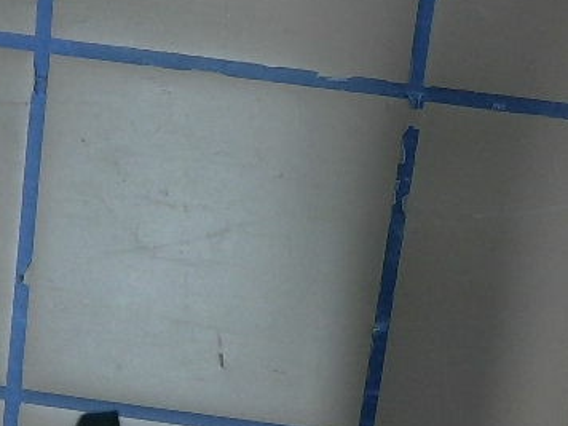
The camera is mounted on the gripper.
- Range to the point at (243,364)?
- 50.6 centimetres
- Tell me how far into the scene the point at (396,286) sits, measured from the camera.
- 49.0 centimetres
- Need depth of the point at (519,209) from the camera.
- 47.6 centimetres
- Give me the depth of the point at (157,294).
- 49.8 centimetres
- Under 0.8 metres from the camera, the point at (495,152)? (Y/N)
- Y
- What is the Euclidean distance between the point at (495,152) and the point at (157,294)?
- 24.0 centimetres
